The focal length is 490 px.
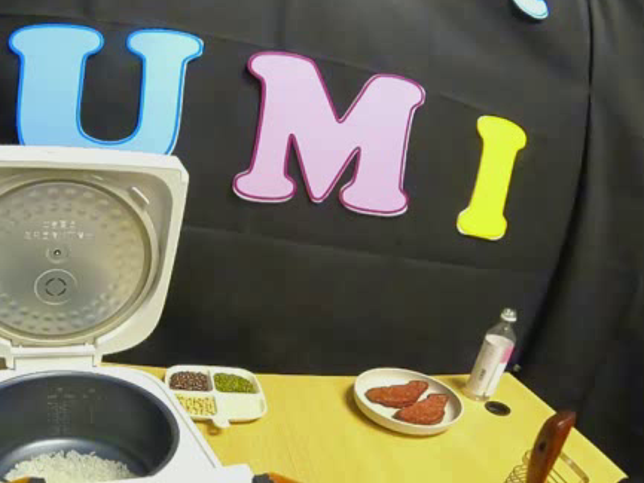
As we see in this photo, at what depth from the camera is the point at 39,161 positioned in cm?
33.4

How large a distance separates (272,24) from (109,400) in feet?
2.379

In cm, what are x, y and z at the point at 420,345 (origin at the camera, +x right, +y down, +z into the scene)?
(23.6, 25.7, 105.5)

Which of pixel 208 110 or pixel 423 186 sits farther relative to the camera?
pixel 423 186

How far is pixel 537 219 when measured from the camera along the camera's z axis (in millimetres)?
1132

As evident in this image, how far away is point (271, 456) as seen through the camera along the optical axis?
57.8cm

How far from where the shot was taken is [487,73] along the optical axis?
971mm

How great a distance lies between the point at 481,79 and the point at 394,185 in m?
0.358

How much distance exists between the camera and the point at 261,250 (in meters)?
0.849

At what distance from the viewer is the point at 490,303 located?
1.123 m

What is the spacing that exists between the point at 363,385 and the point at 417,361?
281 millimetres

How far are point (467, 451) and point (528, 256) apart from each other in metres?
0.630

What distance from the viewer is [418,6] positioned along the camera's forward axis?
0.873 meters

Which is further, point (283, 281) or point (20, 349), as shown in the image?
point (283, 281)

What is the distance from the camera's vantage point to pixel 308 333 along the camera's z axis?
928 millimetres

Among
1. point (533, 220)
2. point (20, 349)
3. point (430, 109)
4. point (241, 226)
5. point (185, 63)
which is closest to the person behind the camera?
point (20, 349)

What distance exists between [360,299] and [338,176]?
27.9 cm

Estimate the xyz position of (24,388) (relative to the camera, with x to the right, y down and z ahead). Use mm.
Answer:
(-288, 172, 386)

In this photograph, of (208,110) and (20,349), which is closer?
(20,349)

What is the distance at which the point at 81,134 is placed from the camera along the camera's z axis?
67.5 cm

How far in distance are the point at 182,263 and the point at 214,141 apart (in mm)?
246

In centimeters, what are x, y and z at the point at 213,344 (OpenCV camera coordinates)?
(-19.7, 21.8, 85.2)

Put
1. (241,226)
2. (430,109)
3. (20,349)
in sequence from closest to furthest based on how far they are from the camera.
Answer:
(20,349)
(241,226)
(430,109)
